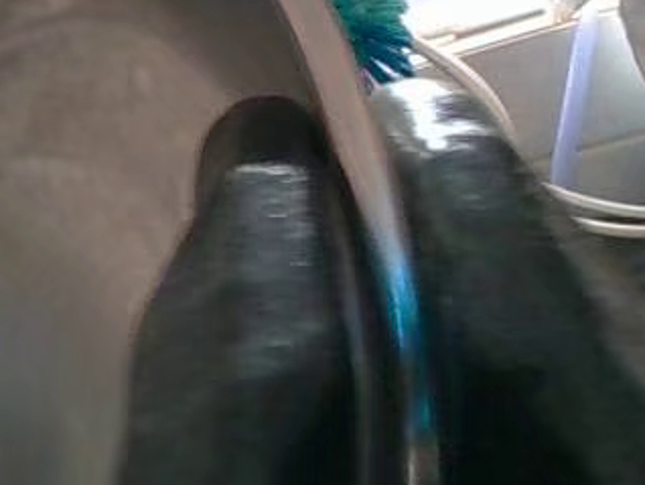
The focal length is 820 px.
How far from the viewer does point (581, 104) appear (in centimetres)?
47.2

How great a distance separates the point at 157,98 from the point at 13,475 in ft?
0.246

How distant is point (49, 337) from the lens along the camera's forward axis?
15.0 cm

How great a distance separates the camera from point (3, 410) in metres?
0.156

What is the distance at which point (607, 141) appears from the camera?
47.8cm

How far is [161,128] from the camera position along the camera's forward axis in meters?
0.137

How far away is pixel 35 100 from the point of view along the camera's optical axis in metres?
0.159

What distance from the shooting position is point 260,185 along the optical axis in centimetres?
7.0

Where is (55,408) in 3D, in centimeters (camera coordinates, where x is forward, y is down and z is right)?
(14.7, 3.0, -4.8)

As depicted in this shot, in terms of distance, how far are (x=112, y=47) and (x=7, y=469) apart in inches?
3.20

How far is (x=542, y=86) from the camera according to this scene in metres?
0.483

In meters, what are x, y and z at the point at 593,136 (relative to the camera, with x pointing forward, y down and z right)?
(0.478, -0.062, 0.156)

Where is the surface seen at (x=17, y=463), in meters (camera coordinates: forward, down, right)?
(0.151, 0.041, -0.057)

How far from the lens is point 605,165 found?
1.586 ft

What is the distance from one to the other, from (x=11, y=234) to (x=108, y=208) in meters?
0.030
